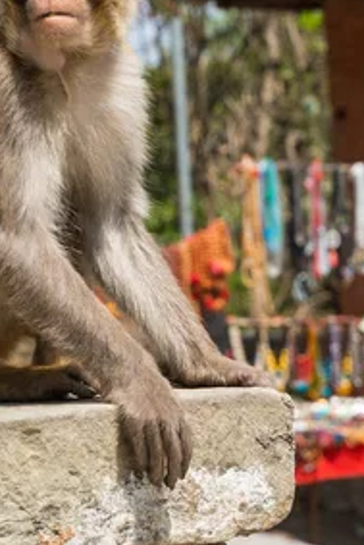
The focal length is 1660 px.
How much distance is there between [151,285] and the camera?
3.65m

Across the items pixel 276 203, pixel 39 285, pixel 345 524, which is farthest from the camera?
pixel 345 524

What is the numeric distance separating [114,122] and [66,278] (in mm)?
518

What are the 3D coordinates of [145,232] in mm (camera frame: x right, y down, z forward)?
(-83, -91, 3741)

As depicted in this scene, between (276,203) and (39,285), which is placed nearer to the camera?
(39,285)

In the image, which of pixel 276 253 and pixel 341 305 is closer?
pixel 276 253

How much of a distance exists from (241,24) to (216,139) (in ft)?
5.17

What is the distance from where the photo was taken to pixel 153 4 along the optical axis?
46.4 ft

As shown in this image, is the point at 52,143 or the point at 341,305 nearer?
the point at 52,143

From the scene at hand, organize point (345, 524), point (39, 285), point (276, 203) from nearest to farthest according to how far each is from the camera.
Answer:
point (39, 285), point (276, 203), point (345, 524)

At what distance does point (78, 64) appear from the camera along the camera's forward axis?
11.6ft

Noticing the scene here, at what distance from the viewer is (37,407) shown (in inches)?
122

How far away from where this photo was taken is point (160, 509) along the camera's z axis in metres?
3.08

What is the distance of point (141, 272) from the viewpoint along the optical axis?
144 inches

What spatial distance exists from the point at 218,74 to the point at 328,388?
28.7 feet

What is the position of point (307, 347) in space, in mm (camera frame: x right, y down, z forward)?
(744, 446, 9897)

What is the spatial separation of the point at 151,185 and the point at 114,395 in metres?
1.85

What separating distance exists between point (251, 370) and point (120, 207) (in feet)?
1.60

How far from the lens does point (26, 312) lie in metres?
3.21

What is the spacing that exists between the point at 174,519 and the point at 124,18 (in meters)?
1.15

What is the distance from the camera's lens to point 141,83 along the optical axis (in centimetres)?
372

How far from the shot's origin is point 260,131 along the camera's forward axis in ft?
55.7

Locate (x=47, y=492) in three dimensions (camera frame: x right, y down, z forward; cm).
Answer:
(-24, 38, 291)
